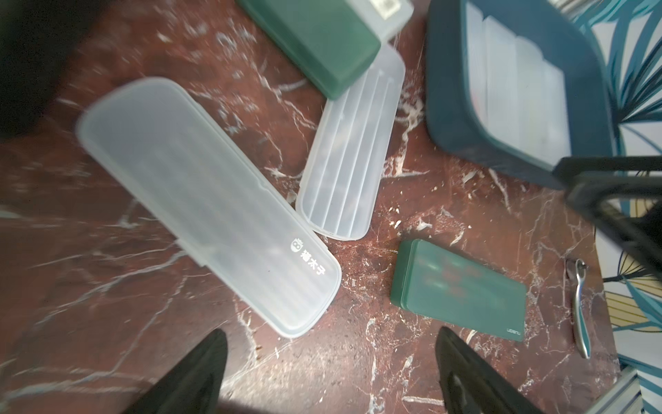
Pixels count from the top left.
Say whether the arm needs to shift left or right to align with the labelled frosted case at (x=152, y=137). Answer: Left.
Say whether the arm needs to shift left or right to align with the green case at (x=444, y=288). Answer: Right.
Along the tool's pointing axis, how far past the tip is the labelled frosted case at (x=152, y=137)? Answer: 10.9 cm.
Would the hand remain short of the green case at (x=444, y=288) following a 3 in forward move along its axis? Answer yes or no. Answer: Yes.
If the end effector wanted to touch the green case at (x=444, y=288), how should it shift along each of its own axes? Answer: Right 12.5 cm / down 10.2 cm / forward 12.5 cm.
